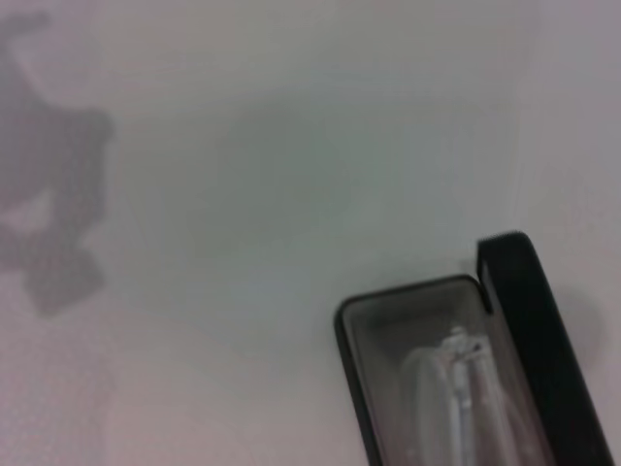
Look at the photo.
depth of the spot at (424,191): 290 mm
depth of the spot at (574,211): 299 mm
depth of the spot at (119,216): 264 mm
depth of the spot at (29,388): 237 mm
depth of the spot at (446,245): 283 mm
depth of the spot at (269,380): 255 mm
